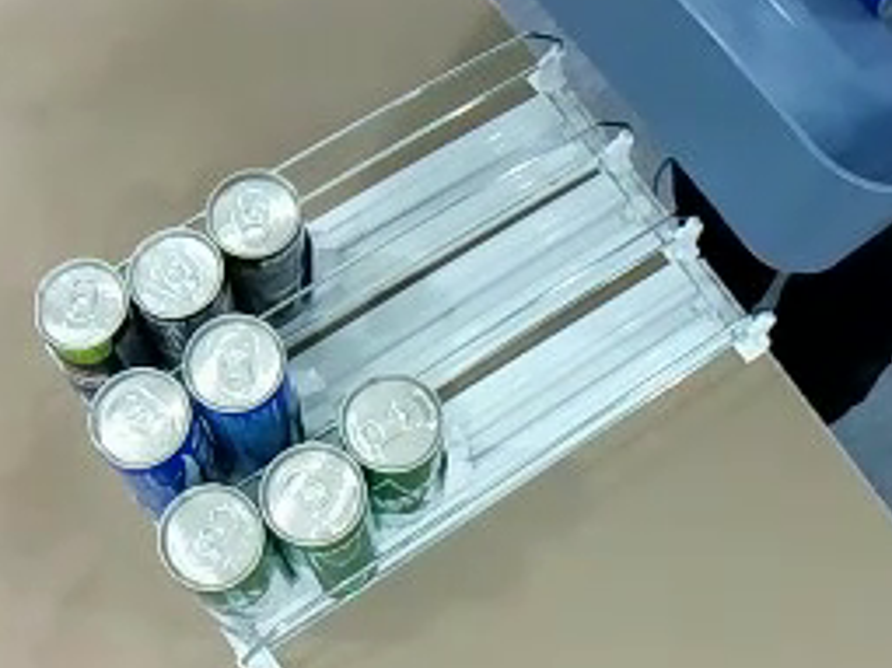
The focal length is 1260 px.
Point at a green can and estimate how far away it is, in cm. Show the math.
Position in the image: (313, 487)
Endpoints: (288, 548), (366, 479)
Span in the image = sqrt((366 - 288)^2 + (548 - 479)^2) = 104 px
Real span: about 5.1 cm
Depth = focal length * real span / span in the image = 1260 * 5.1 / 104 = 61.8 cm
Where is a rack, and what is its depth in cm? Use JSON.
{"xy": [498, 257], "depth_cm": 79.3}
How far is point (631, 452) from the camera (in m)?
0.770
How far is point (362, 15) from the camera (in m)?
0.842
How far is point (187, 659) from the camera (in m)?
0.694
